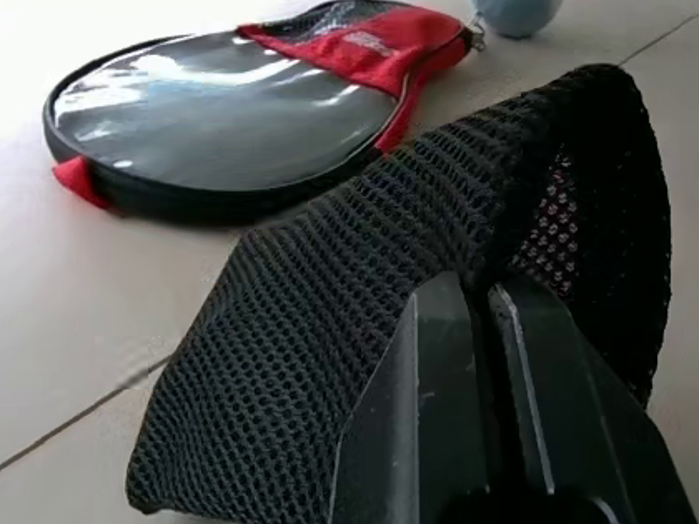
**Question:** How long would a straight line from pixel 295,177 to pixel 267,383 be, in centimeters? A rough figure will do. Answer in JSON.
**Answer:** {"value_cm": 17}

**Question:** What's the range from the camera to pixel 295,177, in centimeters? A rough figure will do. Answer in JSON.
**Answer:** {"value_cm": 30}

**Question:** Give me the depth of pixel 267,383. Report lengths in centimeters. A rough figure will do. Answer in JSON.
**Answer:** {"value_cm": 14}

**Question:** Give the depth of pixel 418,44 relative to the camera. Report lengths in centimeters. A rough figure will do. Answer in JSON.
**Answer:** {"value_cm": 41}

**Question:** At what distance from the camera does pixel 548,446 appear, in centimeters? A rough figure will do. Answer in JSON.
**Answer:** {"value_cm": 6}

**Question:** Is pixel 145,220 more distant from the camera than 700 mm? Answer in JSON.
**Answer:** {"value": false}

